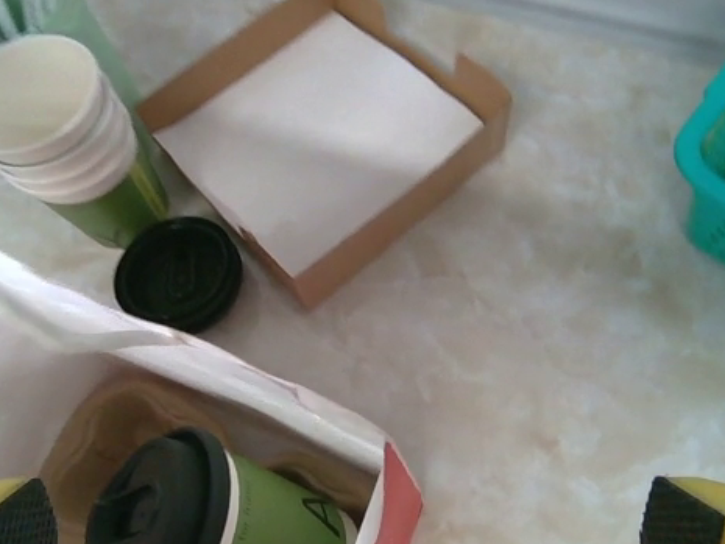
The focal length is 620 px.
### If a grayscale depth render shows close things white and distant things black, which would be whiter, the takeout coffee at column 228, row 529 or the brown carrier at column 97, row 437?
the takeout coffee

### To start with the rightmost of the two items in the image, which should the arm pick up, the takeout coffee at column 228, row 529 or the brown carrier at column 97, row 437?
the takeout coffee

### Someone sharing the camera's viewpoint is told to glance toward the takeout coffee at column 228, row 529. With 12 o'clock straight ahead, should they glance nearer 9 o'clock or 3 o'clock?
9 o'clock

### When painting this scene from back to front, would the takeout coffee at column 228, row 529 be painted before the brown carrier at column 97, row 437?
no

